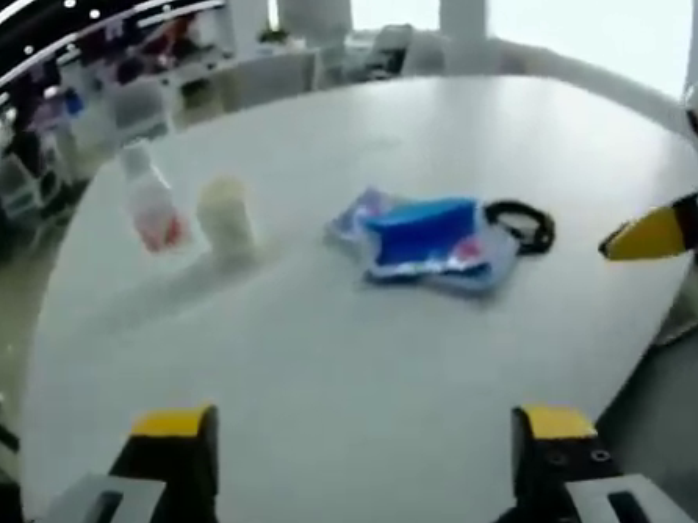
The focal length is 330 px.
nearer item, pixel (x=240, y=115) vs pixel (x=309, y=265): Pixel (x=309, y=265)
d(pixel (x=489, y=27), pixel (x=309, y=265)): 294.4 cm
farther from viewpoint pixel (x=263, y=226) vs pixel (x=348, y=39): Pixel (x=348, y=39)
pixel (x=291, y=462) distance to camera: 21.0 cm
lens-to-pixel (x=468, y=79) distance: 123.2 cm
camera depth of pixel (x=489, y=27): 213.7 cm
